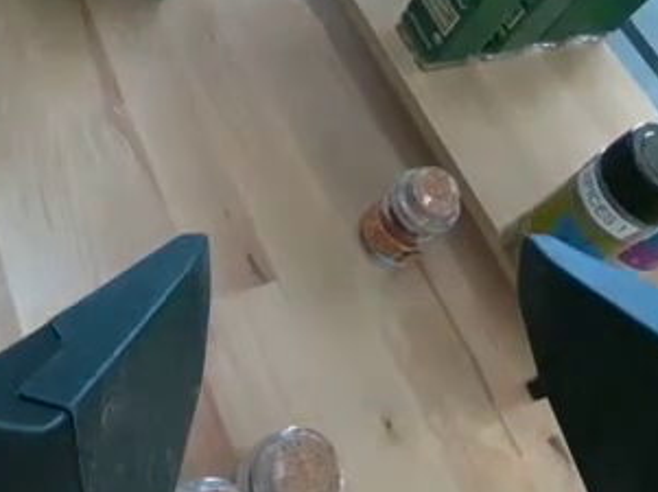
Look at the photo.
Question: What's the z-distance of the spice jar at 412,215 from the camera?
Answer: The distance from the camera to the spice jar at 412,215 comes out to 14.7 inches.

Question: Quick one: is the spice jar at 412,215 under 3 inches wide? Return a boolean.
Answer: True

